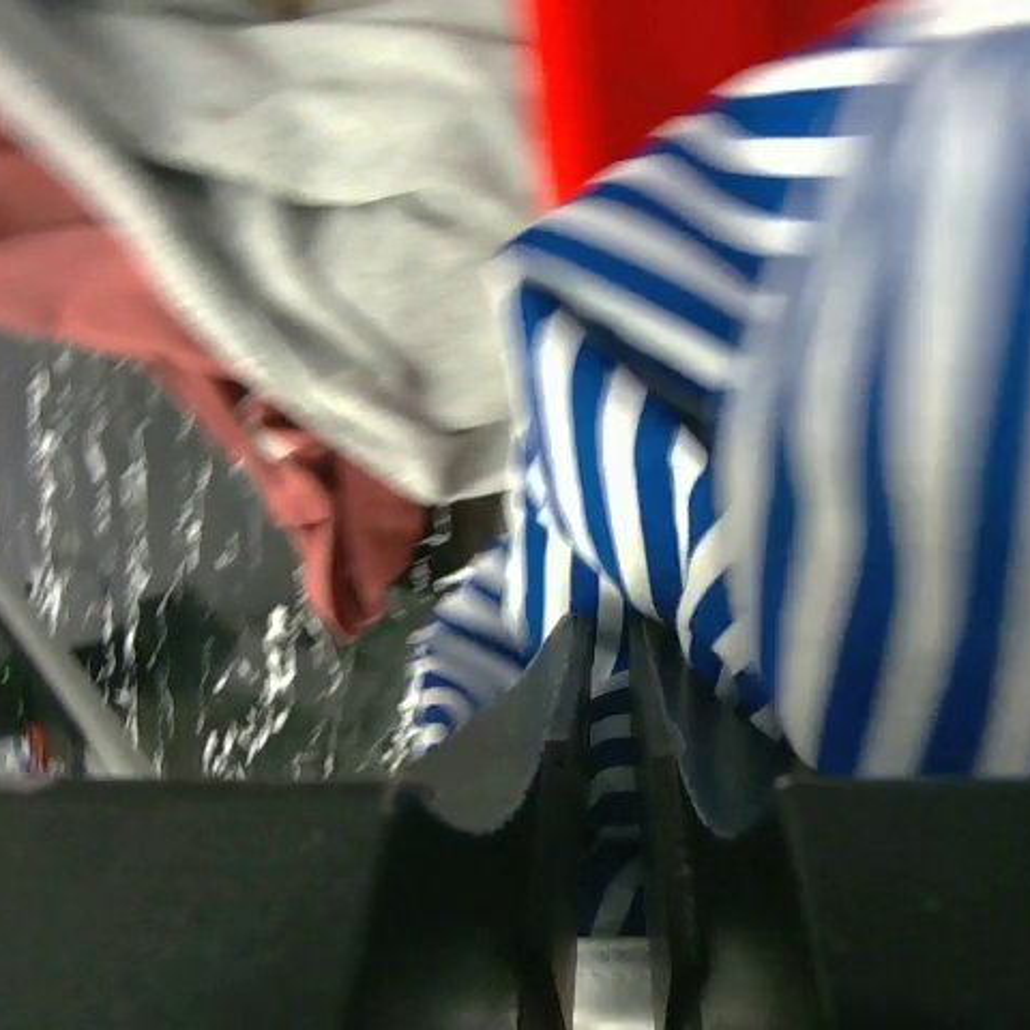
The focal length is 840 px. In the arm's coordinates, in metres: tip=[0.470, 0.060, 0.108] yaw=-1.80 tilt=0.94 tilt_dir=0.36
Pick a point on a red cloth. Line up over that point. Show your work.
Red cloth: pixel (18, 256)
Going straight down, the gripper lands at: (829, 558)
Offset right in the picture ≈ -0.282 m
Offset up in the picture ≈ 0.100 m
Picture right, in the arm's axes = (cos(yaw), sin(yaw)) = (cos(-1.80), sin(-1.80)) = (-0.227, -0.974)
Picture up, in the arm's axes = (-sin(yaw), cos(yaw)) = (0.974, -0.227)
Move = offset right × picture right + offset up × picture up = -0.282 × (-0.227, -0.974) + 0.100 × (0.974, -0.227) = (0.161, 0.252) m
New position = tip + move = (0.470, 0.060) + (0.161, 0.252) = (0.631, 0.312) m
Distance to move = √(0.161² + 0.252²) = 0.299 m
Lined up to begin with (within 0.02 m)? 0.299 ≥ 0.02, so no
